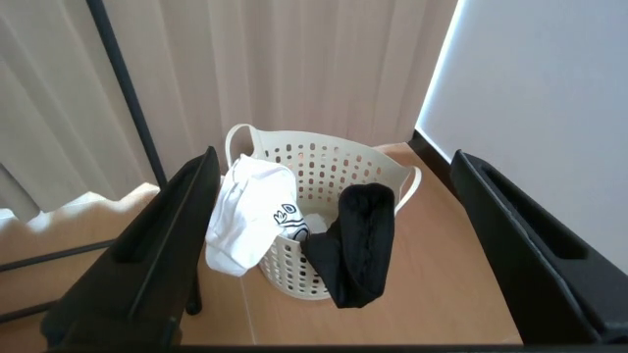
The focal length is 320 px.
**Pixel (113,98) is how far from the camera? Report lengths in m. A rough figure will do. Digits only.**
0.87

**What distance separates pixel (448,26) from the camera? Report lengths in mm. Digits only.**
1111

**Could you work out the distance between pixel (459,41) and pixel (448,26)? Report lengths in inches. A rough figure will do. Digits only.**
4

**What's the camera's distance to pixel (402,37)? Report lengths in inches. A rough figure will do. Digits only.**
43

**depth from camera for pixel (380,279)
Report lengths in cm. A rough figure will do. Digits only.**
57

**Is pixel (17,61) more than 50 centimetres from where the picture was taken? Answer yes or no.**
yes

